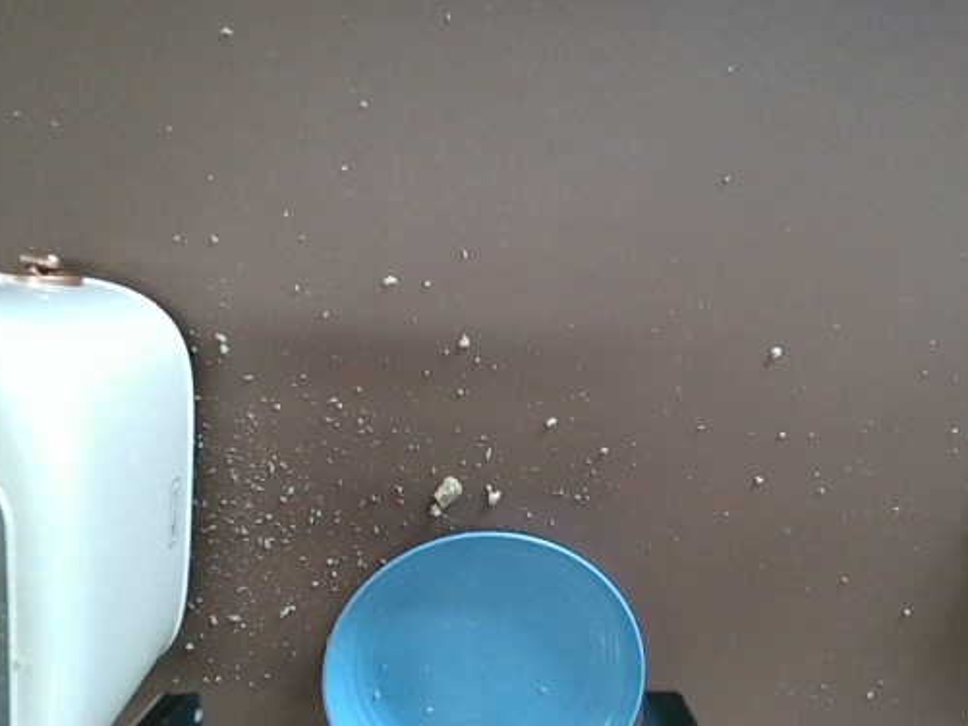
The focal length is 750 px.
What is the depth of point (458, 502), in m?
0.45
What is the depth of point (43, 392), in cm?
27.0
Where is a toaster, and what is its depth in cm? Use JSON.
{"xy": [14, 533], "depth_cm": 27.1}
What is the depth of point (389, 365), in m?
0.43
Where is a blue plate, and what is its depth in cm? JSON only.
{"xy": [485, 672], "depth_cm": 47.5}
